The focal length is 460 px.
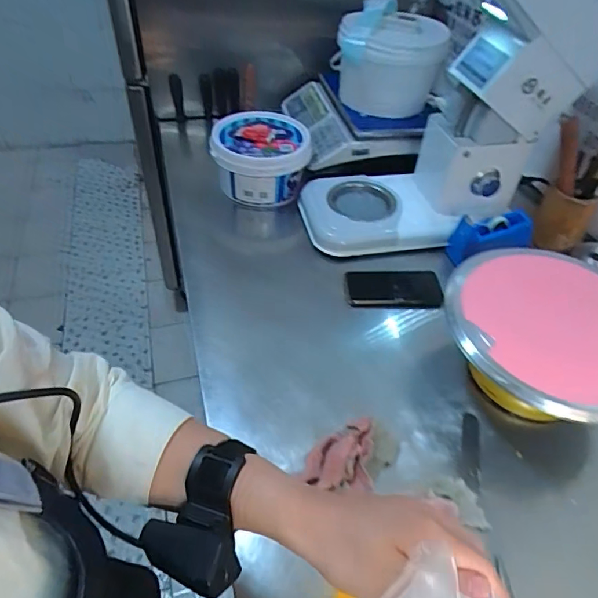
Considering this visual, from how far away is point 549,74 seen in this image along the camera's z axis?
73.2 cm

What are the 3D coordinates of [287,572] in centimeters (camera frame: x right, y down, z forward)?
(-1.2, 29.9, 50.6)

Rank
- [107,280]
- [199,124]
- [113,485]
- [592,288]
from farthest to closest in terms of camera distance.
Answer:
[107,280], [199,124], [592,288], [113,485]

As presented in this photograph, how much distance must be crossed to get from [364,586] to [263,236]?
831 mm

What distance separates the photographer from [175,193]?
125.4cm

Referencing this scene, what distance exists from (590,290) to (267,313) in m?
0.492

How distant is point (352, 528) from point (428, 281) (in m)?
0.598

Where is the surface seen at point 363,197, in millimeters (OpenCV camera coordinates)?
(133, -207, 951)

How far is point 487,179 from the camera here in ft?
2.818

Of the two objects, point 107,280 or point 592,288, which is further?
point 107,280

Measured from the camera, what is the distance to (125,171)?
2.161 m

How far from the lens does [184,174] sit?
1.213m

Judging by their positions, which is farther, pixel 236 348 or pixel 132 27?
pixel 132 27

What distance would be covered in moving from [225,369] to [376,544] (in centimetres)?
45.6

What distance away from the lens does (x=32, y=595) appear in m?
0.221

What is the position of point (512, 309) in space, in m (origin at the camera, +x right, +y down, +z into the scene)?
(0.305, 0.014, 0.662)

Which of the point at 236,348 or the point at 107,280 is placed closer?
the point at 236,348

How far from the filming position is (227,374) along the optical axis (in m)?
0.700

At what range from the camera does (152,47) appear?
109.3 cm

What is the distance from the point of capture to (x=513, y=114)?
2.656ft

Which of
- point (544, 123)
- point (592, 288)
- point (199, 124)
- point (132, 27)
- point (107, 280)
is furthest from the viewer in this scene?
point (107, 280)

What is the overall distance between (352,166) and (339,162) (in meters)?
0.030

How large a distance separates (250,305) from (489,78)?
54.4cm
